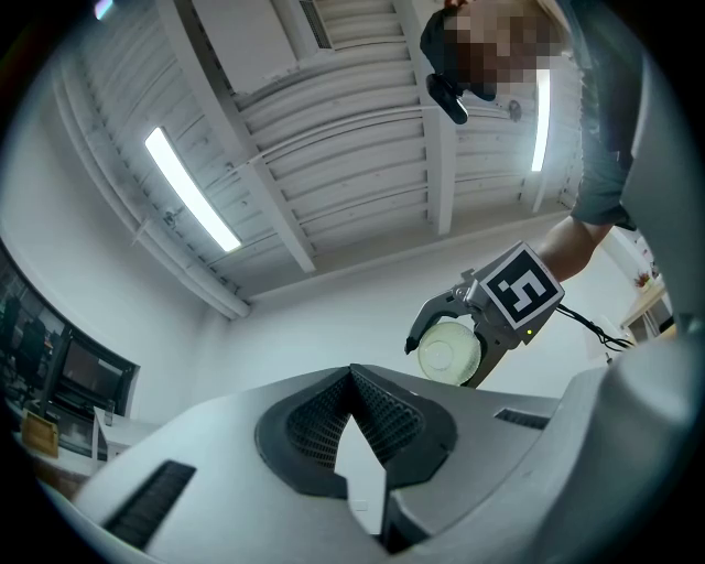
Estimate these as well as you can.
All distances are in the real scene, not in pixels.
The distance from the spot at (444, 193) to the spot at (239, 336) is 9.3 feet.
From the viewpoint of this photo, the spot at (338, 297) is 5.9 feet away.
The z-distance from the camera to the spot at (239, 336) is 6.1 feet.
